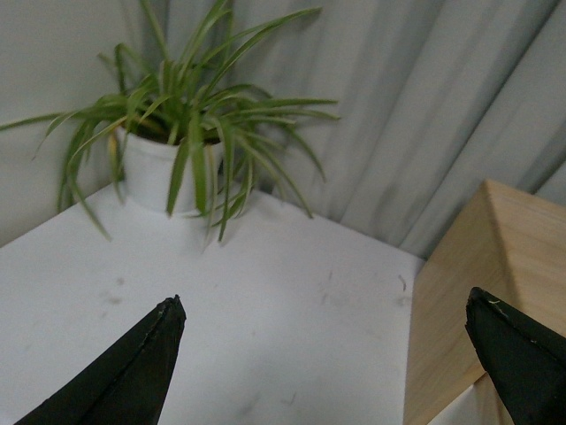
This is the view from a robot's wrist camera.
Is the white pot @ (148, 158) located at the right of the gripper, in this picture?
Answer: no
Question for the scene: gripper goes 160 millimetres ahead in its facing direction — is the white pot @ (148, 158) still beyond it?
Answer: yes
